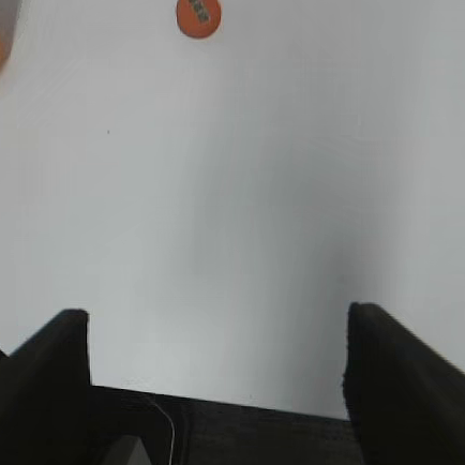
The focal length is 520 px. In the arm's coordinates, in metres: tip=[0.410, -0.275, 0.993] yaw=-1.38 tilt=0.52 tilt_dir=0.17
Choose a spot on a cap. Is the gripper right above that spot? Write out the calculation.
Cap: pixel (199, 16)
Where the gripper would land: (210, 307)
Error right in the picture ≈ -0.007 m
Error up in the picture ≈ 0.192 m
Picture right, in the arm's axes = (cos(yaw), sin(yaw)) = (cos(-1.38), sin(-1.38)) = (0.190, -0.982)
Picture up, in the arm's axes = (-sin(yaw), cos(yaw)) = (0.982, 0.190)
Move = error right × picture right + error up × picture up = -0.007 × (0.190, -0.982) + 0.192 × (0.982, 0.190) = (0.187, 0.043) m
Target = tip + move = (0.410, -0.275) + (0.187, 0.043) = (0.597, -0.232) m
Distance to move = √(0.187² + 0.043²) = 0.192 m
Lined up (within 0.02 m)? 0.192 ≥ 0.02, so no
